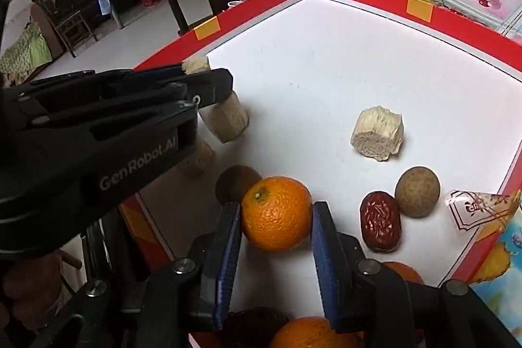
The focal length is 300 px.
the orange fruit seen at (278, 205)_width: 2.8 cm
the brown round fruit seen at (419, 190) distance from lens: 11.8 cm
